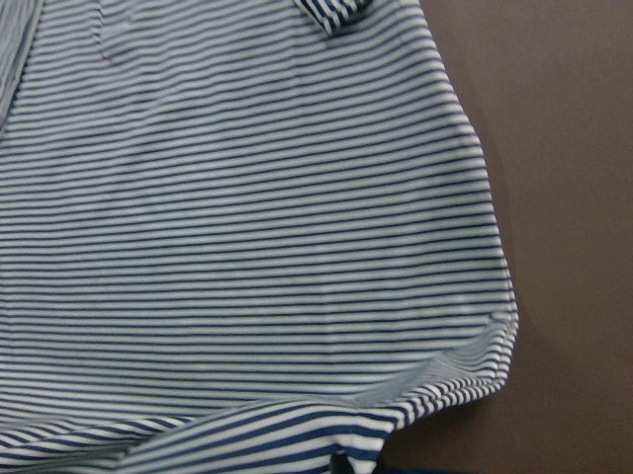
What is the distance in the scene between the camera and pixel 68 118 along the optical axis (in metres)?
0.369

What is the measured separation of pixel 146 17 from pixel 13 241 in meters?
0.218

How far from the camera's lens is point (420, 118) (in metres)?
0.277

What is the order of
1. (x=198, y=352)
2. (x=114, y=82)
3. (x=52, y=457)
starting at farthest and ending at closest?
(x=114, y=82)
(x=198, y=352)
(x=52, y=457)

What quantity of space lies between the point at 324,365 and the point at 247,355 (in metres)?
0.058

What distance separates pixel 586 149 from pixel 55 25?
401 millimetres

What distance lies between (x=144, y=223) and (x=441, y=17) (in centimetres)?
25.2

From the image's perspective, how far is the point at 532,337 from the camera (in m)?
0.263

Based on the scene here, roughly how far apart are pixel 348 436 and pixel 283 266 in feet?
0.531

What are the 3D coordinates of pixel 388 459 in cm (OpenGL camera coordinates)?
(4.4, -14.1, -28.6)

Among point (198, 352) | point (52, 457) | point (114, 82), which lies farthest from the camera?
point (114, 82)

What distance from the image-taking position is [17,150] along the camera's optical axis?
38.4 cm

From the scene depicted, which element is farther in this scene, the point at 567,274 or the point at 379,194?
the point at 379,194

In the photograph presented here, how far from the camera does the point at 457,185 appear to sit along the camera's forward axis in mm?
269

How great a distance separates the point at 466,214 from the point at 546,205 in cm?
4.4

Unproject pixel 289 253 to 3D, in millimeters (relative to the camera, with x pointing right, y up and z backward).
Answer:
(-20, -12, -314)

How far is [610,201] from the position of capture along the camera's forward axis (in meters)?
0.251

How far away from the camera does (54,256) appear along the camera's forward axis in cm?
37.6

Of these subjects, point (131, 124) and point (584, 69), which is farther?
point (131, 124)

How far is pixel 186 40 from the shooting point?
346mm

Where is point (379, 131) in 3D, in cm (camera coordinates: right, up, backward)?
(3.9, 6.6, -29.0)

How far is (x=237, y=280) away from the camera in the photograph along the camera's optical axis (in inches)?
12.84
